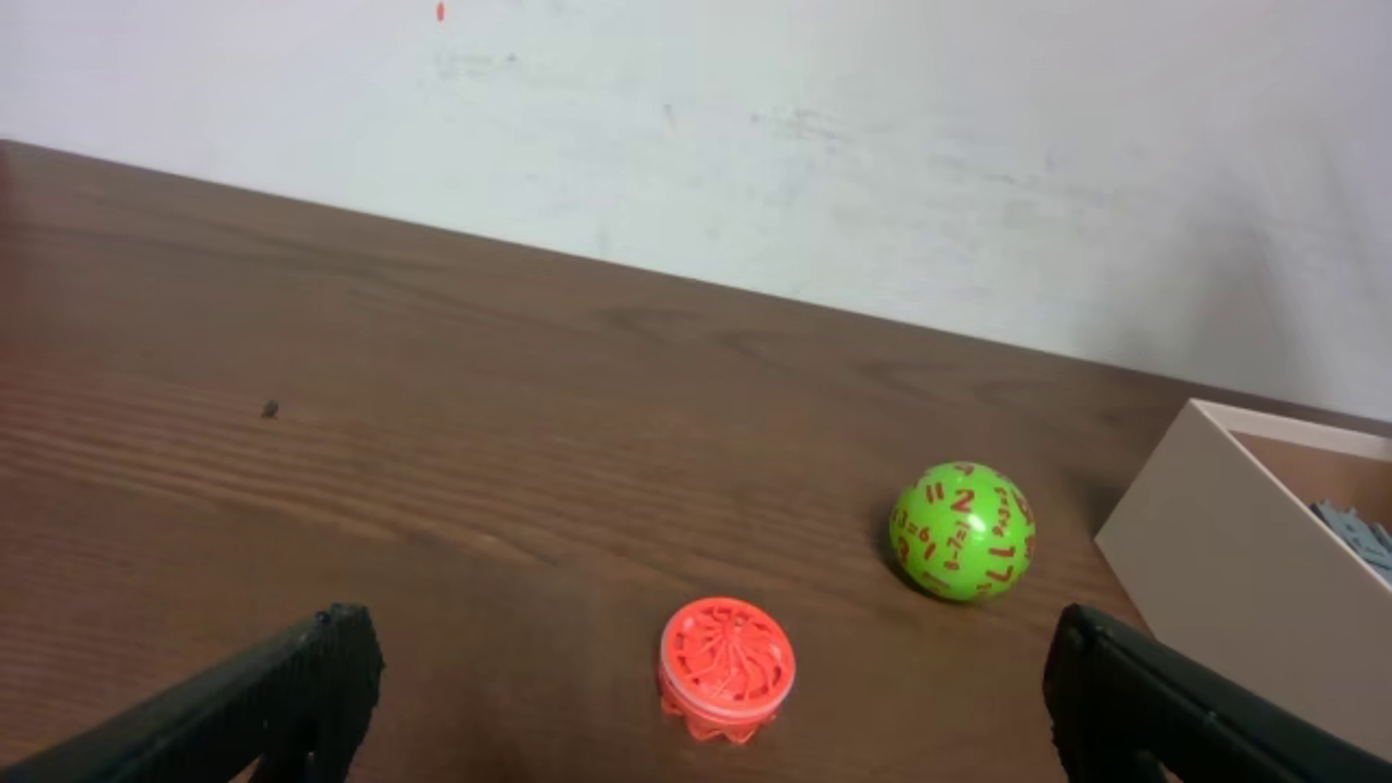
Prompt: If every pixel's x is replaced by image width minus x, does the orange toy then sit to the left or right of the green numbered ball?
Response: Right

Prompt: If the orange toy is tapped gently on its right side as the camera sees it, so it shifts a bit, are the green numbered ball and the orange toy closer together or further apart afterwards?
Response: Further apart

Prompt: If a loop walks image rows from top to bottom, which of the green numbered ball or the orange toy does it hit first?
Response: The green numbered ball

